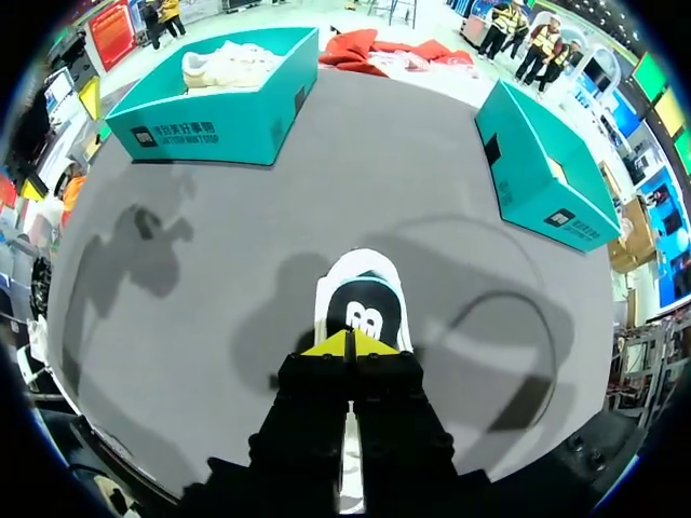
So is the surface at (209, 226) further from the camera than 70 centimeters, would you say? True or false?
false

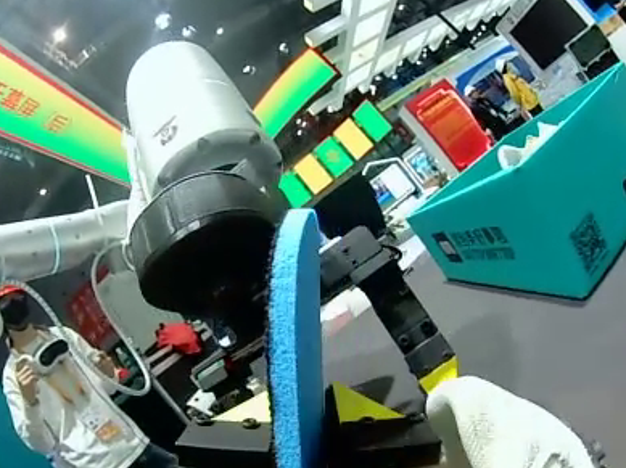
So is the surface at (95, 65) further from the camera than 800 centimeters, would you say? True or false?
false

